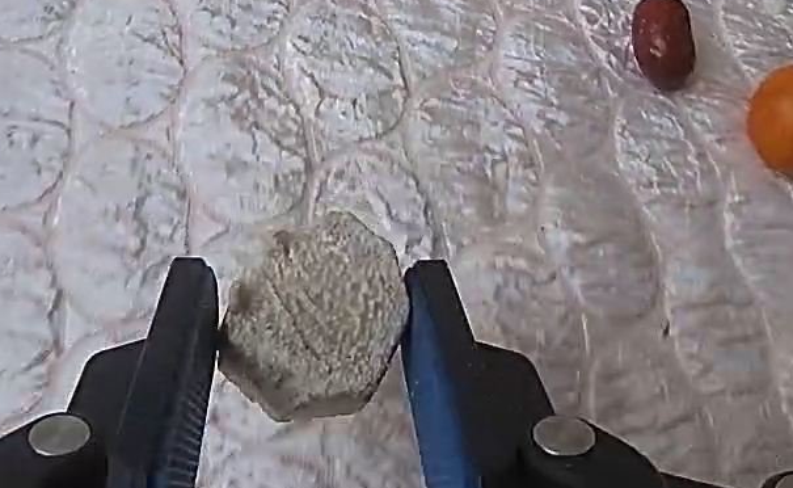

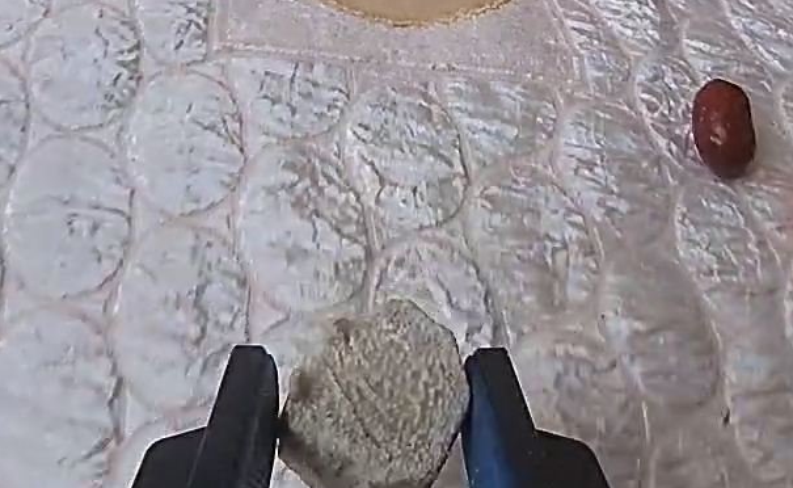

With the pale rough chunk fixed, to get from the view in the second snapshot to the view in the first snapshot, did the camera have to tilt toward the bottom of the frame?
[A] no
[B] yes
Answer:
[B]
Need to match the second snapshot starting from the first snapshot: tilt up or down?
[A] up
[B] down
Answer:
[A]
